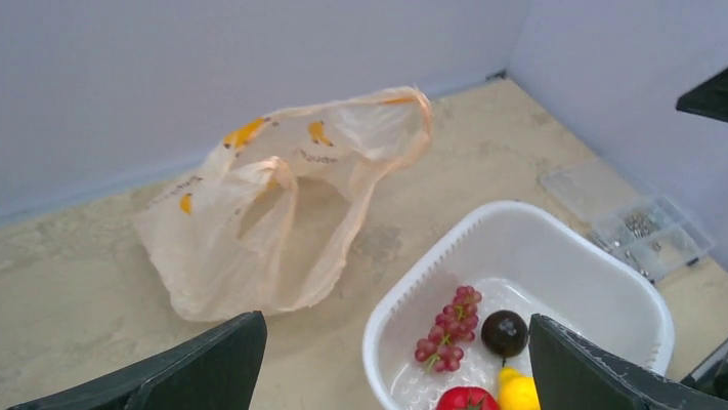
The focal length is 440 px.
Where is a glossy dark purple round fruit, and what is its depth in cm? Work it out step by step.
Location: (503, 328)
Edge pixels: (488, 316), (522, 351)
Span in the image = sqrt((522 - 488)^2 + (351 - 316)^2) = 49 px
True span: about 6.4 cm
Depth = focal length * true span / span in the image = 440 * 6.4 / 49 = 57.5 cm
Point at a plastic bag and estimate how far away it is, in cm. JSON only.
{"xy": [250, 226], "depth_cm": 44.2}
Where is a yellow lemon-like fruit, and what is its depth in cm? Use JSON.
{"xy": [518, 397], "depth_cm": 53.0}
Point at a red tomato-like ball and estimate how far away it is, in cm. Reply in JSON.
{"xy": [467, 407], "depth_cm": 51.1}
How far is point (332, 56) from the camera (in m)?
0.774
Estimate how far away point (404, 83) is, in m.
0.921
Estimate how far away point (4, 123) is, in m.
0.567
